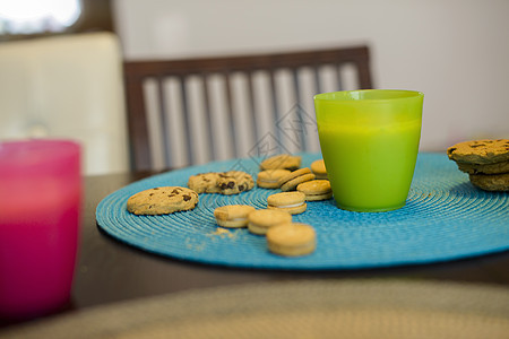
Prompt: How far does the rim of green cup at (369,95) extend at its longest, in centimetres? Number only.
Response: 8.8

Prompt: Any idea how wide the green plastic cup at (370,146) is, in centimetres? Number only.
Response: 9.0

